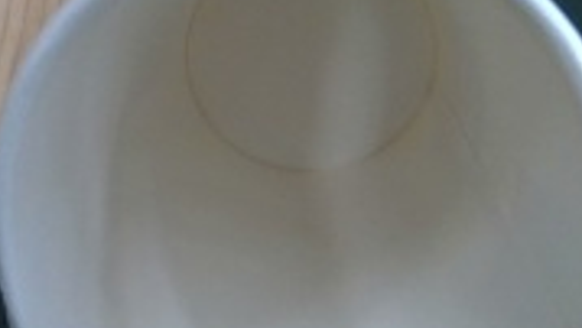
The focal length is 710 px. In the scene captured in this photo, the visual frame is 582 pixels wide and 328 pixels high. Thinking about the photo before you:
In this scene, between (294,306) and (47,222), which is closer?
(47,222)

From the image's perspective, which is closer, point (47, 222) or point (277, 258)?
point (47, 222)

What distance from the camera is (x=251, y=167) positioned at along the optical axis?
134 millimetres

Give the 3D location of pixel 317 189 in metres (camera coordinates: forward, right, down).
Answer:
(0.134, 0.004, 0.005)

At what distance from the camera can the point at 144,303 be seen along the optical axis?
0.097m

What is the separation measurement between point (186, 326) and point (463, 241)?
4.1cm

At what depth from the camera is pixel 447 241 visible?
0.350 feet

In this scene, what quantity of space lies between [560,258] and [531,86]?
2.1 centimetres

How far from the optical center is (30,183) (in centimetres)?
7.9

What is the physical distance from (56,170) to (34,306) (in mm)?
17

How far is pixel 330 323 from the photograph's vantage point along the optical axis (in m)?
0.105

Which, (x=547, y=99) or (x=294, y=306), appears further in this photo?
(x=294, y=306)

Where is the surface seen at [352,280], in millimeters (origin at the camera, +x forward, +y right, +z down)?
(112, 9, 18)

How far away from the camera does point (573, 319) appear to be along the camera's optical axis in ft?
0.283

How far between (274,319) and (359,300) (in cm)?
1.3

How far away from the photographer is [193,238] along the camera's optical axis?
0.113 metres

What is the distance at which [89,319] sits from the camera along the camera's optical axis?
0.087 meters

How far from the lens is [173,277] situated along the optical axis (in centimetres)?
10.3

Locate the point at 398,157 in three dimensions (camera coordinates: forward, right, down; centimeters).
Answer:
(13.0, 1.9, -0.1)

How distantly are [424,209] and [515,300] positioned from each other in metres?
0.025
